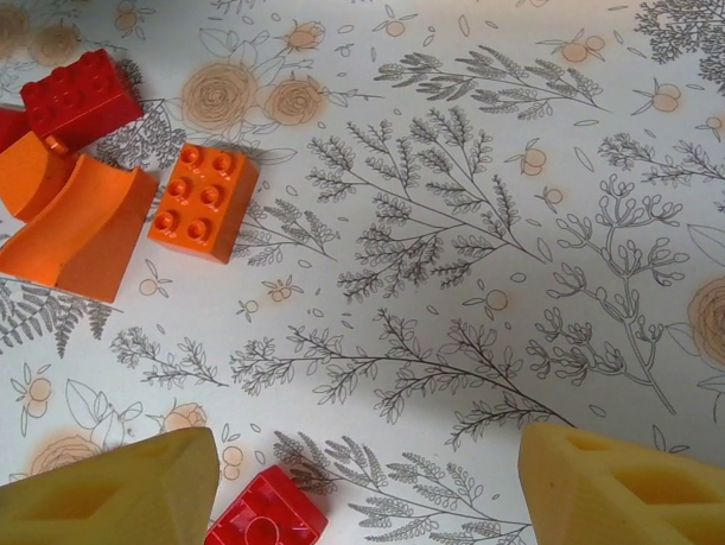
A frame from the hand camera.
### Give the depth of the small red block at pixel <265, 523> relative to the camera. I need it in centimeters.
17.0 centimeters.

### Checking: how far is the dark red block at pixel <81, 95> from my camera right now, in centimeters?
Around 22.4 centimeters.

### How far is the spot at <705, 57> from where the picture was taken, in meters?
Its depth is about 0.216 meters.

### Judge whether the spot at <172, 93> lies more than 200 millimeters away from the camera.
yes

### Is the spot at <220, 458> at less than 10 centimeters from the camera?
no

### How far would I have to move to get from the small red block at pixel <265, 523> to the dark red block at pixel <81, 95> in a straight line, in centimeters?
Somewhere around 21.2 centimeters.

